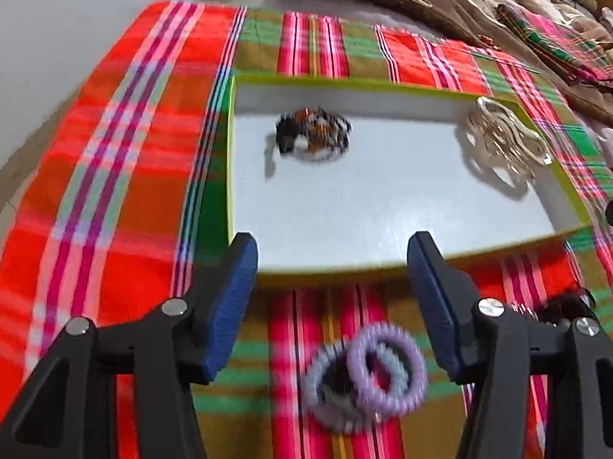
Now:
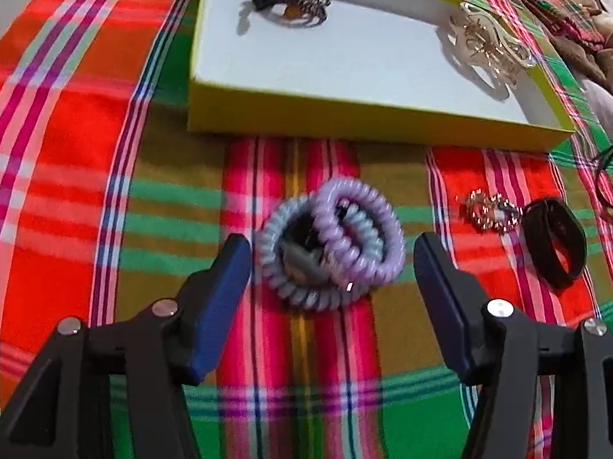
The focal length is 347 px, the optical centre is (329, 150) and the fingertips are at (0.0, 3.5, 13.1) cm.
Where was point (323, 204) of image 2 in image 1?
[356, 356]
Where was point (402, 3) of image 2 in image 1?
[421, 109]
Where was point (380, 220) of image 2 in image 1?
[405, 354]
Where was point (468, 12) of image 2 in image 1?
[485, 111]
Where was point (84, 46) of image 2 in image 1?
[119, 198]
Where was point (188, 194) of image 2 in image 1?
[239, 348]
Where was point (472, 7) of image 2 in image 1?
[489, 103]
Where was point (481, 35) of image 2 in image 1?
[499, 136]
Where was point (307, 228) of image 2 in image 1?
[343, 380]
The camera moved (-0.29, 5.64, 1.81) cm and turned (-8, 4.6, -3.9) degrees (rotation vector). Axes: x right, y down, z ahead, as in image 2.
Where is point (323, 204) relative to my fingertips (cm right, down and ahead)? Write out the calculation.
Same point in image 1: (356, 356)
Lens distortion: too large to triangulate
Depth ≈ 13.6 cm
Right of the camera = (x − centre x) × depth / focal length = (323 − 329) × 13.6 / 347 = -0.2 cm
Down from the camera = (y − centre y) × depth / focal length = (204 − 150) × 13.6 / 347 = 2.1 cm
From the fingertips = (right, down, depth) − fingertips = (-0.2, 2.1, 13.6) − (0.0, 3.5, 13.1) = (-0.2, -1.4, 0.5) cm
If I closed now, would that point be between the fingertips? maybe
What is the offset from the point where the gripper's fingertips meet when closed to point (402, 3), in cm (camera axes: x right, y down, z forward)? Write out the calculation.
Same point in image 1: (421, 109)
Lens distortion: too large to triangulate
Depth ≈ 28.1 cm
Right of the camera ≈ 6.4 cm
Down from the camera ≈ -13.0 cm
From the fingertips = (right, down, depth) − fingertips = (6.4, -13.0, 28.1) − (0.0, 3.5, 13.1) = (6.4, -16.5, 15.0) cm
If I closed now, would that point be between the fingertips? no
